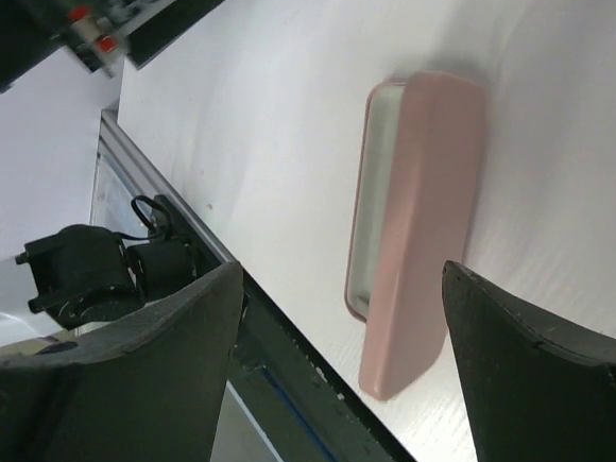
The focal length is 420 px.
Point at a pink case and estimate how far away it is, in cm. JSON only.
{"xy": [440, 134], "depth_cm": 17.7}
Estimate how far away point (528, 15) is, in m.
0.21
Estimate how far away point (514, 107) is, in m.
0.22
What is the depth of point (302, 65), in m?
0.33
